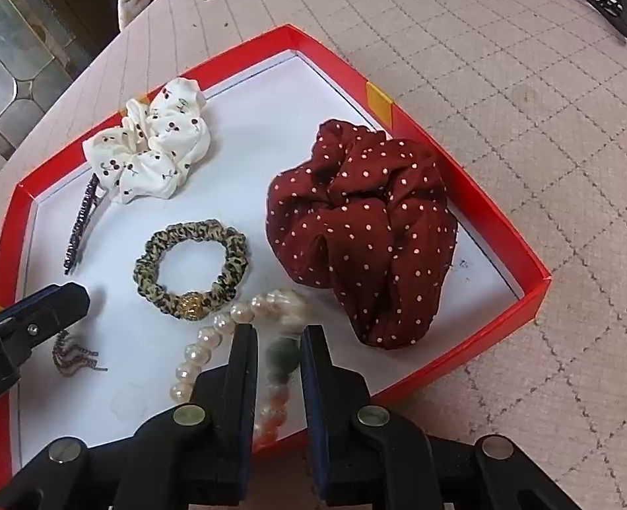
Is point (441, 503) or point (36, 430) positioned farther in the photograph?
point (36, 430)

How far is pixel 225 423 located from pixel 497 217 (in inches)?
4.38

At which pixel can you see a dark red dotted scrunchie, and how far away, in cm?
(364, 232), 13.9 cm

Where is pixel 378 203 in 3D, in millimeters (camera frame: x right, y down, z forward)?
(24, -18, 144)

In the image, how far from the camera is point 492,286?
0.149 m

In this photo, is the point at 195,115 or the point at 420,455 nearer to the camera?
the point at 420,455

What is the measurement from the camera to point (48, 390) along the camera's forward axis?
0.584 feet

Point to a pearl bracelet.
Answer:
[213,339]

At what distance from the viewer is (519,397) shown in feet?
0.422

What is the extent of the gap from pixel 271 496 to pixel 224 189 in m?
0.159

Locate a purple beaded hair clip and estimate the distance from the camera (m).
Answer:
[82, 225], 0.226 m

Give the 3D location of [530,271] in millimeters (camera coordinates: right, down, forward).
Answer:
(75, 6, 125)

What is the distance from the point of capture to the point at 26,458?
0.516ft

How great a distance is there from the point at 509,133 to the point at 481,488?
185 millimetres

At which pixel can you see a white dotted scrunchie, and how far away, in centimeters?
(150, 149), 22.6 centimeters

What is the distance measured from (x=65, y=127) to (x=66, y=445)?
1.385ft

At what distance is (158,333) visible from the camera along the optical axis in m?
0.179

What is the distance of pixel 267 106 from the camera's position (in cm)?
25.6

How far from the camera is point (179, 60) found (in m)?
0.361

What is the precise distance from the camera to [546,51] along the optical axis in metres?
0.221

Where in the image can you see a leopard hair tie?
(191, 268)

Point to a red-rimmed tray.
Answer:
(532, 288)

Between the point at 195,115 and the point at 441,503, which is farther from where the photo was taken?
the point at 195,115
